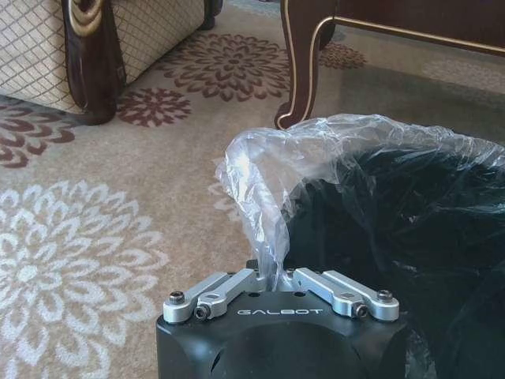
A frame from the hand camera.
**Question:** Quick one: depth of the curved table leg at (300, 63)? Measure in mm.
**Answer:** 779 mm.

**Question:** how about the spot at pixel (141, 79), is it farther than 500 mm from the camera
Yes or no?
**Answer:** Yes.

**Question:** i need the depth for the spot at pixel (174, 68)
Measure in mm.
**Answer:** 1141 mm.

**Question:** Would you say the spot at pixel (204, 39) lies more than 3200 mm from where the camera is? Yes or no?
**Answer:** No.

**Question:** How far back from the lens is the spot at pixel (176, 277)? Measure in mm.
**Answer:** 562 mm.

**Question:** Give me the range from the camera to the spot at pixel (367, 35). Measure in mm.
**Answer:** 1628 mm.

